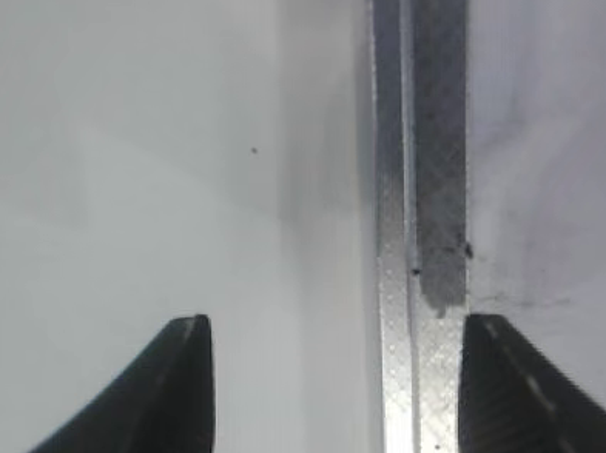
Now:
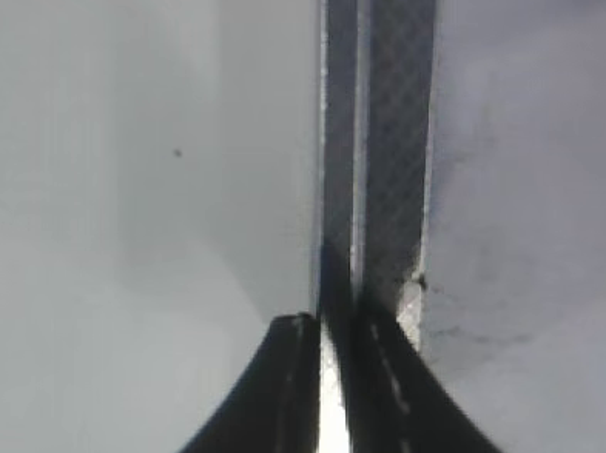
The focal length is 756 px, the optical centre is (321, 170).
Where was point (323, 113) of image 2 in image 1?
[376, 109]
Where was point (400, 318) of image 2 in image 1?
[450, 284]
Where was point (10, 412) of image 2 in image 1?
hidden
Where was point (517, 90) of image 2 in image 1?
[539, 80]
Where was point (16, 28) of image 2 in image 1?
[127, 54]
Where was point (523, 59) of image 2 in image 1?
[542, 54]
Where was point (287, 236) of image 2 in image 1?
[351, 218]
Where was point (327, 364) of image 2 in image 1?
[390, 330]
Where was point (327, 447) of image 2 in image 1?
[394, 408]
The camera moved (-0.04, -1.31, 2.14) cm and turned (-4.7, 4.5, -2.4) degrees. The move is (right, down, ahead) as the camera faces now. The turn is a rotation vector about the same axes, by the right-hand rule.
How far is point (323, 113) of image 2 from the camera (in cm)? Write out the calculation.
In image 1: (376, 109)
Lens distortion: small
Without the rotation = (376, 109) rotated by (4.7, -4.5, 2.4) degrees = (321, 47)
Disparity in y = 47 − 113 = -66 px
Pixels from centre = 47 − 170 = -123 px
Depth = (focal length × move down − pixels from centre × move ahead) ÷ disparity = (756 × (-1.31) − (-123) × 2.14) ÷ (-66) = (-990.36 − (-263.22)) ÷ (-66) = -727.14 ÷ (-66) = 11.0 cm
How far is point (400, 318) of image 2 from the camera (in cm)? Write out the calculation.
In image 1: (450, 284)
Lens distortion: small
Without the rotation = (450, 284) rotated by (4.7, -4.5, 2.4) degrees = (385, 224)
Disparity in y = 224 − 318 = -94 px
Pixels from centre = 224 − 170 = 54 px
Depth = (focal length × move down − pixels from centre × move ahead) ÷ disparity = (756 × (-1.31) − 54 × 2.14) ÷ (-94) = (-990.36 − 115.56) ÷ (-94) = -1105.92 ÷ (-94) = 11.8 cm
